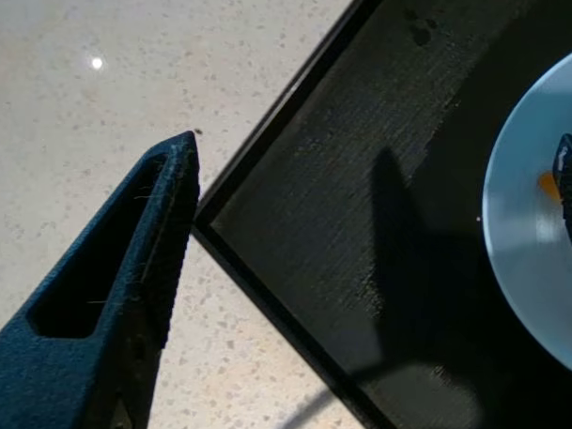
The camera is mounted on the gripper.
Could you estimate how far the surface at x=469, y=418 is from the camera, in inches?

The surface at x=469, y=418 sits about 9.6 inches away.

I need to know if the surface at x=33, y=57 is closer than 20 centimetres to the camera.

no

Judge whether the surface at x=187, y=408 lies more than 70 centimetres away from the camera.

no

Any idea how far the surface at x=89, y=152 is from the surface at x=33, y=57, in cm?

The distance is about 8.3 centimetres.

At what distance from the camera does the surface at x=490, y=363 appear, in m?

About 0.242 metres from the camera.

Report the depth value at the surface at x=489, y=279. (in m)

Maybe 0.246 metres.

